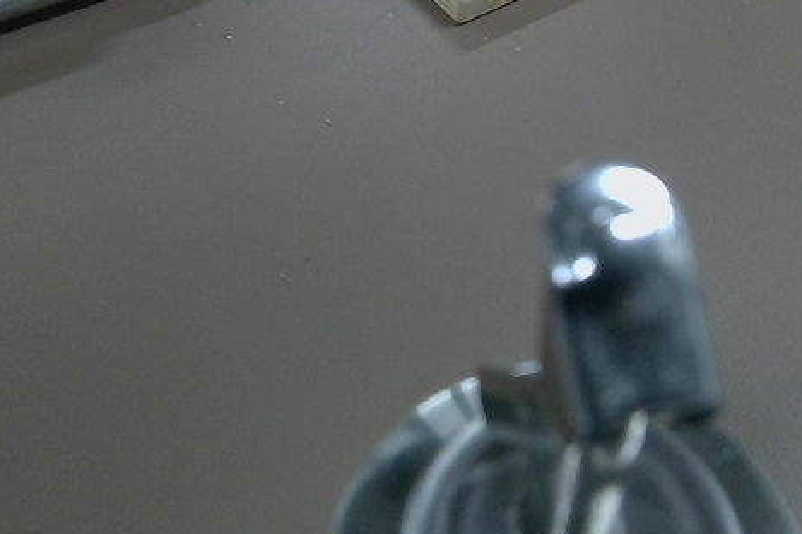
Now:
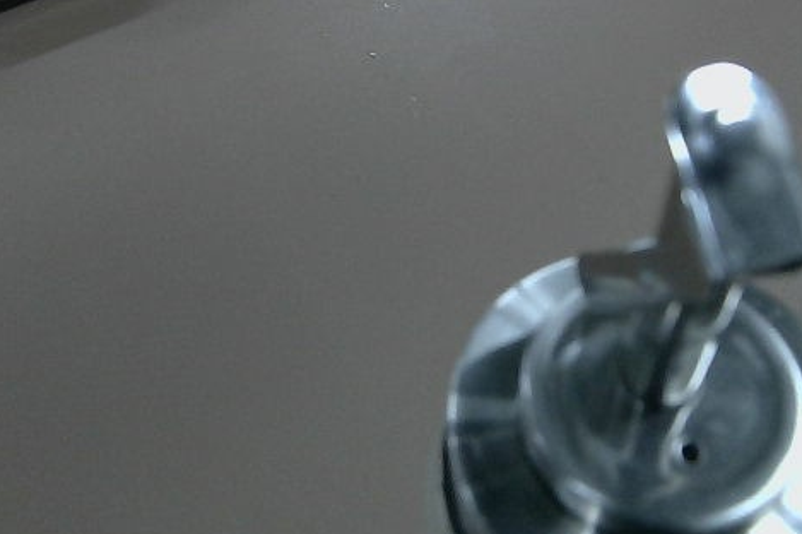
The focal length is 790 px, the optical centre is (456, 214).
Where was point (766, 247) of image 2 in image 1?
moved
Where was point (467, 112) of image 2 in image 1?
[422, 189]
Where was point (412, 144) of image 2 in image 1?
[366, 223]
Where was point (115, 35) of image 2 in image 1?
[58, 87]
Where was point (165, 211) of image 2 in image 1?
[104, 289]
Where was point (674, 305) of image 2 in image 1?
moved
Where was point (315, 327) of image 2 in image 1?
[259, 424]
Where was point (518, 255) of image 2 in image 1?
[470, 349]
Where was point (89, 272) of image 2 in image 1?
[22, 356]
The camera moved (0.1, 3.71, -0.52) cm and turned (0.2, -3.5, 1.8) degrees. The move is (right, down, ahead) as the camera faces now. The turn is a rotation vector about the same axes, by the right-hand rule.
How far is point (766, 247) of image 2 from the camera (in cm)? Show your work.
Match in image 1: it moved, so can't triangulate
Estimated depth ≈ 10.0 cm
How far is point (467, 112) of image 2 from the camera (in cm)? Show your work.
Match in image 1: (422, 189)
Lens distortion: small
Without the rotation = (422, 189) rotated by (-0.2, 3.5, -1.8) degrees = (470, 192)
Parallax in y = 192 - 112 = 80 px
Pixels from centre = 192 - 214 = -22 px
Depth = (focal length × move down - pixels from centre × move ahead) / parallax = (790 × 3.71 - (-22) × (-0.52)) / 80 = (2930.9 - 11.44) / 80 = 2919.46 / 80 = 36.5 cm
